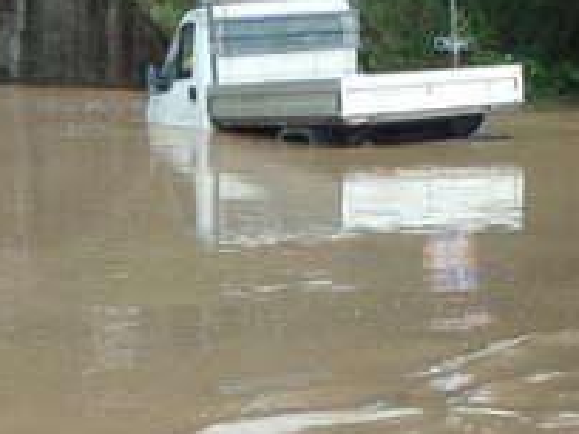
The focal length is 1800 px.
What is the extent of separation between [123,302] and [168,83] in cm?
1190

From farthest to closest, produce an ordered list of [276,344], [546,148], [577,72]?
1. [577,72]
2. [546,148]
3. [276,344]

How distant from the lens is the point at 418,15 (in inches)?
1118

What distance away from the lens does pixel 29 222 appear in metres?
13.3

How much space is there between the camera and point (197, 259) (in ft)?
37.4

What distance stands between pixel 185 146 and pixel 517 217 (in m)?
6.96

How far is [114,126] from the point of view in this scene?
2236 cm

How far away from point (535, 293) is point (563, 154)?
28.0ft

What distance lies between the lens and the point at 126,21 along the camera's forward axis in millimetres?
29226

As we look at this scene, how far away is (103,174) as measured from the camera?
55.3 feet

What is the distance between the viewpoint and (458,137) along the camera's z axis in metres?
20.0

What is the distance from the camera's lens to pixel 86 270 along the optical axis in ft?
36.0

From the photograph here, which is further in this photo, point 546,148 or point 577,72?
point 577,72

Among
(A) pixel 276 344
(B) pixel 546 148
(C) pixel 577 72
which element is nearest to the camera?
(A) pixel 276 344

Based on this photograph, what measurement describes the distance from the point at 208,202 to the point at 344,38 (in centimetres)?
723

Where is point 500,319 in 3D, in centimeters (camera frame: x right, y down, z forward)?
(108, 52, 923)

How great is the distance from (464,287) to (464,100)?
30.7 feet

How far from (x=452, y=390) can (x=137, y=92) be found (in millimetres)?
21103

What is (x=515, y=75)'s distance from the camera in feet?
64.1

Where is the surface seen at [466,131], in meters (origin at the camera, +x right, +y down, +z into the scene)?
(1.97, -0.95, 19.97)

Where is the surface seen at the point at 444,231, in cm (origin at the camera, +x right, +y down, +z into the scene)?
(108, 10, 1255)

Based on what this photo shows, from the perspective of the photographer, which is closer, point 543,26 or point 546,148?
point 546,148
